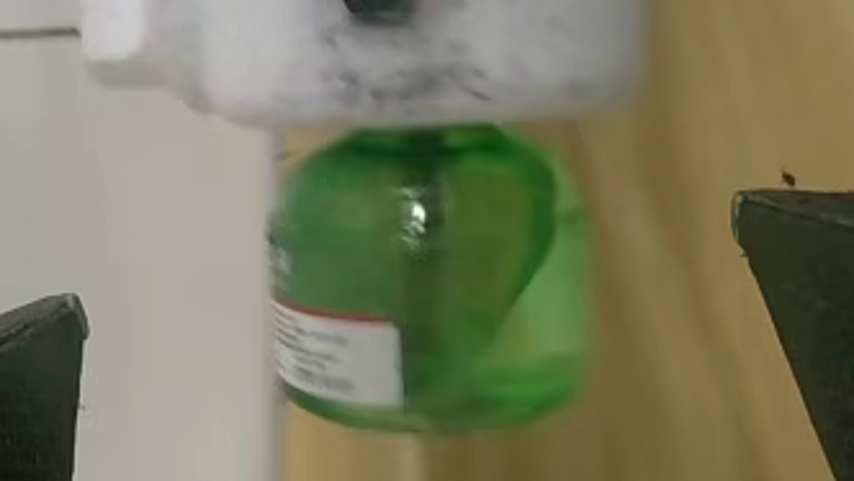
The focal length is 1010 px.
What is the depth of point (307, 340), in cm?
12.1
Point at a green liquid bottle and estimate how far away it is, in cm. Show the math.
Position in the image: (430, 281)
Edges: (423, 130), (442, 428)
Apparent span = √((442 − 423)² + (428 − 130)²) = 299 px
Physical span ≈ 3.5 cm
Depth = focal length × physical span / apparent span = 1010 × 3.5 / 299 = 11.8 cm
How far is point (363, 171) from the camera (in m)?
0.114
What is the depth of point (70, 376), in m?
0.095
